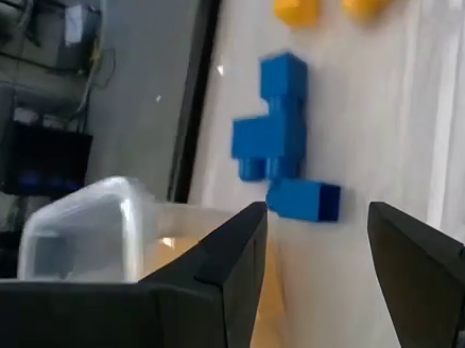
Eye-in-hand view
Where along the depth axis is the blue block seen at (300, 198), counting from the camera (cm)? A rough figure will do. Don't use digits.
twenty-six centimetres
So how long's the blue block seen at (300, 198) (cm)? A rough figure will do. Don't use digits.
six centimetres
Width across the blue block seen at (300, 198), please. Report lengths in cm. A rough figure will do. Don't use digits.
three centimetres
